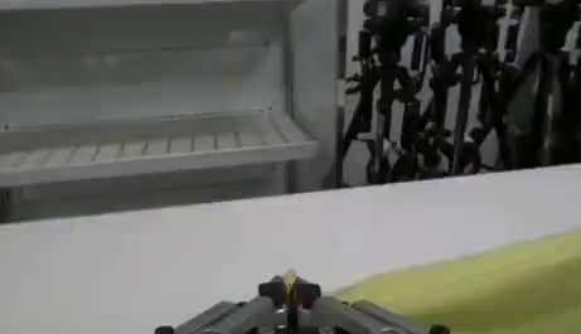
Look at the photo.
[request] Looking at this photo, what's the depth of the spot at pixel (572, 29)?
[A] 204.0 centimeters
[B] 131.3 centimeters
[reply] [B] 131.3 centimeters
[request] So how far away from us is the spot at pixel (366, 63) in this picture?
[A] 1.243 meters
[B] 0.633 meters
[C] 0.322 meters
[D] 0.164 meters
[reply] [A] 1.243 meters
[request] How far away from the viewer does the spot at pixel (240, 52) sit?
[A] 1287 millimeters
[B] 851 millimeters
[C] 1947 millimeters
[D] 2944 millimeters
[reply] [A] 1287 millimeters
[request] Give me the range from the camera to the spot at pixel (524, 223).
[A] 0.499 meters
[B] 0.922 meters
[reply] [A] 0.499 meters
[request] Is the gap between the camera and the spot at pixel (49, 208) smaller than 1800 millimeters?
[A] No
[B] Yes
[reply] [B] Yes
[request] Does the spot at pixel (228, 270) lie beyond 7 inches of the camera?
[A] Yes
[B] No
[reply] [A] Yes
